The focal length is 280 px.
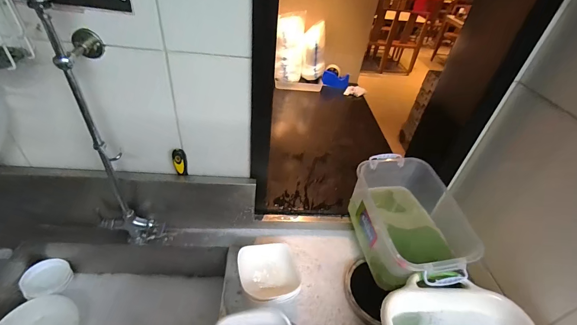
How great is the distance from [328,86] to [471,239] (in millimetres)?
1211

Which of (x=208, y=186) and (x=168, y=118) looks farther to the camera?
(x=208, y=186)

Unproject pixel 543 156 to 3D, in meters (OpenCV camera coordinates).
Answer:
(0.543, -0.012, 0.603)

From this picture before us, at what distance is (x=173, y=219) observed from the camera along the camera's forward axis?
0.87 metres

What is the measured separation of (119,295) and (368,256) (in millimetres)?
782

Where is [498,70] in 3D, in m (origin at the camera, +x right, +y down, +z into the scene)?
(0.484, -0.212, 0.654)

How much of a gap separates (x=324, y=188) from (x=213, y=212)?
388 mm

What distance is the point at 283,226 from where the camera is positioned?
35.82 inches

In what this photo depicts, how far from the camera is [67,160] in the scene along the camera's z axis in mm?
817

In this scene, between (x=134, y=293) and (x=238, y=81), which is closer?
(x=238, y=81)

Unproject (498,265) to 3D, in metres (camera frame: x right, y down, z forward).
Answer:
(0.522, 0.255, 0.704)

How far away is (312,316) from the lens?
724 mm

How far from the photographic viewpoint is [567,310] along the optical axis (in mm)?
551

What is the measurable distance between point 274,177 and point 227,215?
0.23 m

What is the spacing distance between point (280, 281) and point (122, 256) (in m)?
0.55

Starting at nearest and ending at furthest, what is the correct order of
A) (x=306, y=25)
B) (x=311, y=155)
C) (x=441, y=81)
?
(x=441, y=81), (x=311, y=155), (x=306, y=25)

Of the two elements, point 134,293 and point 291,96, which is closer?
point 134,293

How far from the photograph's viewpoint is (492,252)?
0.72 m

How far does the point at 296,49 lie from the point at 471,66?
37.70 inches

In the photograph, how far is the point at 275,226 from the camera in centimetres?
90.8

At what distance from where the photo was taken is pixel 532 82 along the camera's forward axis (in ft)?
2.07

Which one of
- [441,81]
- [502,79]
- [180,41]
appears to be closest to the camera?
[180,41]

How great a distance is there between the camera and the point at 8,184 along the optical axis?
0.76 m
